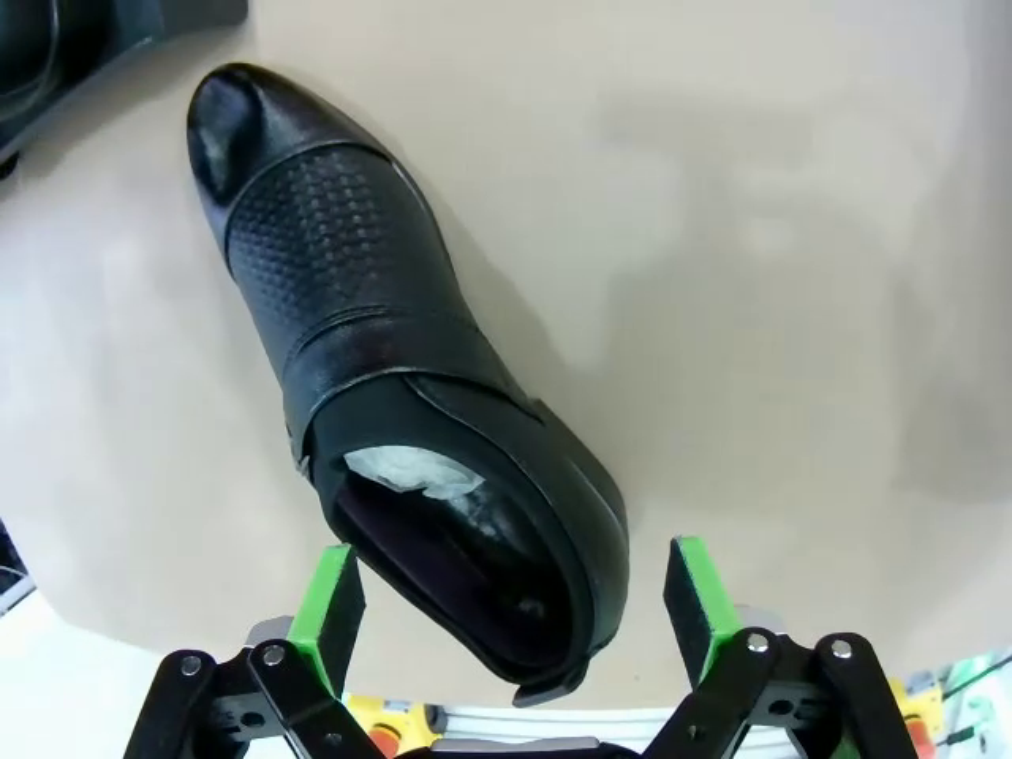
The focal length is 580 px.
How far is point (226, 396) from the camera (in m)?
0.28
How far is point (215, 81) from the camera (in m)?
0.19
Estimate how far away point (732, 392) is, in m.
0.22
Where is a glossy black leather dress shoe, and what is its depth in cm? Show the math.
Position in the image: (468, 497)
Opposite edges: (293, 446), (475, 325)
Apparent span = sqrt((475 - 293)^2 + (446 - 325)^2) = 219 px
Physical span: about 7.1 cm
Depth = focal length * physical span / apparent span = 580 * 7.1 / 219 = 18.8 cm
